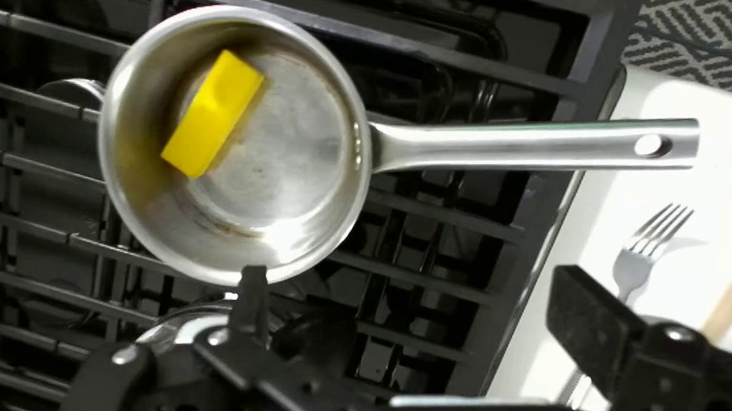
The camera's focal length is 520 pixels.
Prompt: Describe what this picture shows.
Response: A metal saucepan with a yellow block inside sits on a black stove grate, with a fork on the white counter beside it and black gripper fingers at the bottom.

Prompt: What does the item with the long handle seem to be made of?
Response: It seems to be made of shiny metal, probably stainless steel.

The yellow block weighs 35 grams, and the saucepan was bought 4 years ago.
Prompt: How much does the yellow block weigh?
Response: 35 grams

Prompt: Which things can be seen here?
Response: There is a saucepan, a yellow block, a fork, a stove grate, a white counter, a patterned surface and parts of a black gripper.

Prompt: Can you estimate how wide the yellow block near 212,113 actually is (cm)?
Response: 3.2

